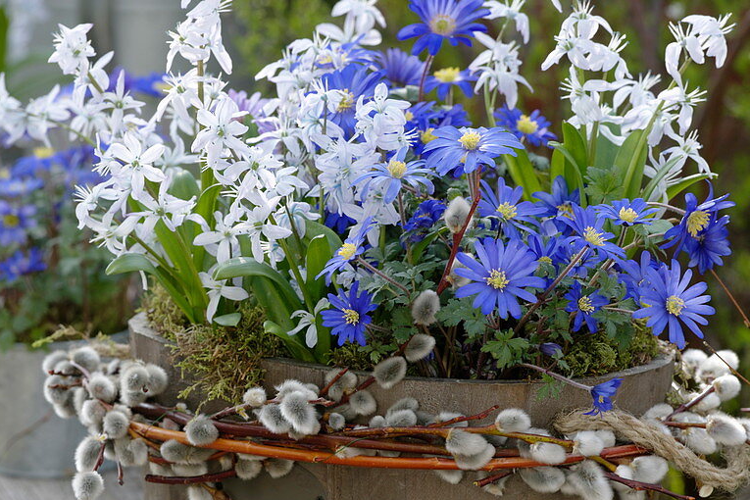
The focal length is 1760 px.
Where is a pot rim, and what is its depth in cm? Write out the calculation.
Location: (646, 367)
Edge pixels: (128, 324), (672, 363)
Apparent span = √((672 − 128)² + (363 − 324)²) = 545 px
True span ≈ 35.9 cm
Depth = focal length × true span / apparent span = 1760 × 35.9 / 545 = 115.9 cm
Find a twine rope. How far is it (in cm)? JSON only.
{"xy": [668, 447], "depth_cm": 103.9}
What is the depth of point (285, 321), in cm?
108.3
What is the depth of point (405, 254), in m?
1.069
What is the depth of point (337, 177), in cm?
103.9
